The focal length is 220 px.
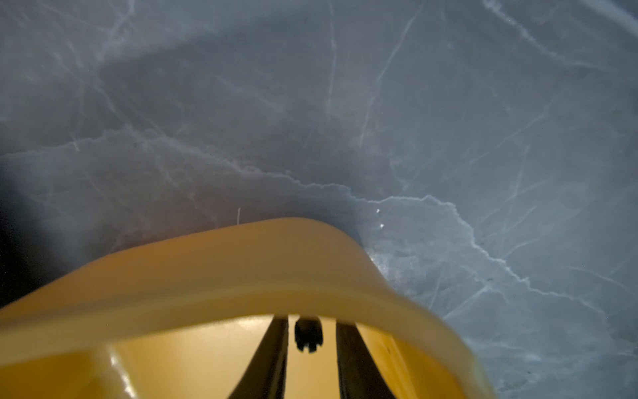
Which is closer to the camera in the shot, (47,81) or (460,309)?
(47,81)

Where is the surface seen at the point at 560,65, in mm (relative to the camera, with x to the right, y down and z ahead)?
(103, -49, 93)

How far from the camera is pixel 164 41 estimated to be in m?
0.084

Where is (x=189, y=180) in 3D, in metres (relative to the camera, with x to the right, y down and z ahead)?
(-0.053, -0.005, 0.097)

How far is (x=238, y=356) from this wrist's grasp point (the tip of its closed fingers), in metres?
0.052

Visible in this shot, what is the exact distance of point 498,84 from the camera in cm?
9.3

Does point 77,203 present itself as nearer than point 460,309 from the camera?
Yes

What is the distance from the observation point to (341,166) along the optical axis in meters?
0.099

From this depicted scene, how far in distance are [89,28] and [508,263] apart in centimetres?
20.6

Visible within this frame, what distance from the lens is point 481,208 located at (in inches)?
4.20

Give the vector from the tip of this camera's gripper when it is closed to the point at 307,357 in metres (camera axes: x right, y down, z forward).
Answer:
(-0.001, 0.031, 0.025)

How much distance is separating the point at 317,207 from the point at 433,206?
55mm

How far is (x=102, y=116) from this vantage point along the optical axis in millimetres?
90

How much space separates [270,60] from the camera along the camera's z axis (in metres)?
0.087

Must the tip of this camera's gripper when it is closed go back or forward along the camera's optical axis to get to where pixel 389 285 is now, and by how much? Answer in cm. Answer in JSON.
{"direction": "forward", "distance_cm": 2.0}

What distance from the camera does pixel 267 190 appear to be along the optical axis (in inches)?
3.92

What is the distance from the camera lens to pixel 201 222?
0.102m

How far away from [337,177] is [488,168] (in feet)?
0.227

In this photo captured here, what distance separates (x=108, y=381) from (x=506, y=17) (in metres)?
0.235

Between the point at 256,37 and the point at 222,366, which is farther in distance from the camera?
the point at 222,366

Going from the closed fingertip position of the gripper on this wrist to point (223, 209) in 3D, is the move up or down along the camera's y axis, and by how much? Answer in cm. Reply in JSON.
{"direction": "up", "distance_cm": 4.3}

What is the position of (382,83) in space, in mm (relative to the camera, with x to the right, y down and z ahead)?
(29, -41, 91)

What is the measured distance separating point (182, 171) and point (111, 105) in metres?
0.035

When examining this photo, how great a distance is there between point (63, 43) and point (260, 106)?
7.4 cm

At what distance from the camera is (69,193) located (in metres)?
0.096
